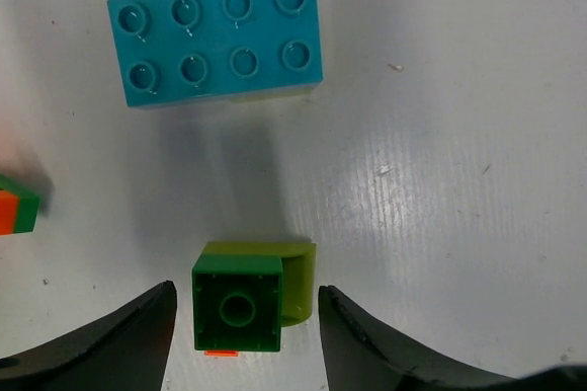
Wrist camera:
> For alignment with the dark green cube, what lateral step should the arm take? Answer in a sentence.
Relative to the jaws, the side-to-side position of the dark green cube is 0.1 inches left.
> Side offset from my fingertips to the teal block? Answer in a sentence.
Seen from the wrist camera, the teal block is offset from the fingertips by 0.4 inches left.
